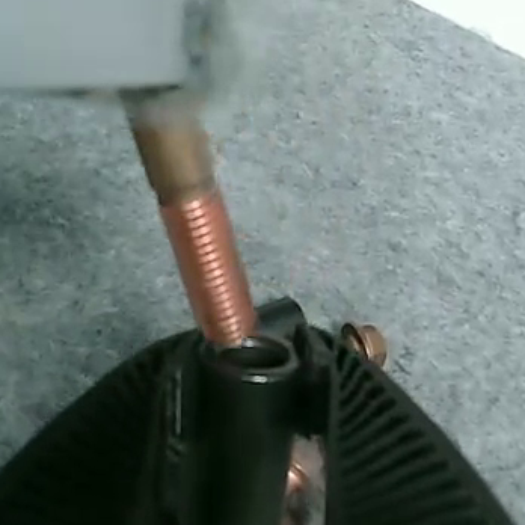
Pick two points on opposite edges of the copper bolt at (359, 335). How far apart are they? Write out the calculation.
Physical size ≈ 1.8 cm
Edge pixels: (344, 325), (386, 353)
Apparent size = √((386 − 344)² + (353 − 325)²) = 50 px
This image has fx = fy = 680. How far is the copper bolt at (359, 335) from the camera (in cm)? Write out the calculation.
Depth = focal length × physical size ÷ apparent size = 680 × 1.8 ÷ 50 = 24.5 cm
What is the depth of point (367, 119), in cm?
35.8
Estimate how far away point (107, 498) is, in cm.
8.1
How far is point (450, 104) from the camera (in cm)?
38.6
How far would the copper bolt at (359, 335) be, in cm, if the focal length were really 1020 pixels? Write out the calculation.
Depth = focal length × physical size ÷ apparent size = 1020 × 1.8 ÷ 50 = 36.7 cm
